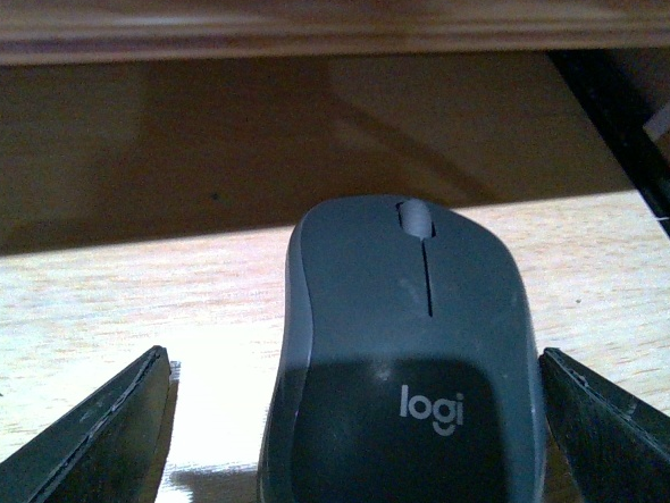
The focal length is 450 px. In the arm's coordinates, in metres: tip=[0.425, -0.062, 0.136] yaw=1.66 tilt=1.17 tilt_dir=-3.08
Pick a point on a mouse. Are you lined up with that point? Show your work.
Mouse: pixel (403, 372)
Spot straight below the gripper: (348, 364)
Offset right in the image ~ 0.008 m
Offset up in the image ~ -0.007 m
Image right, in the arm's axes = (cos(yaw), sin(yaw)) = (cos(1.66), sin(1.66)) = (-0.089, 0.996)
Image up, in the arm's axes = (-sin(yaw), cos(yaw)) = (-0.996, -0.089)
Move = offset right * image right + offset up * image up = 0.008 * (-0.089, 0.996) + (-0.007) * (-0.996, -0.089) = (0.006, 0.009) m
New position = tip + move = (0.425, -0.062) + (0.006, 0.009) = (0.431, -0.053) m
Length of the move = sqrt(0.006**2 + 0.009**2) = 0.011 m
Lined up (within 0.02 m)? 0.011 < 0.02, so yes
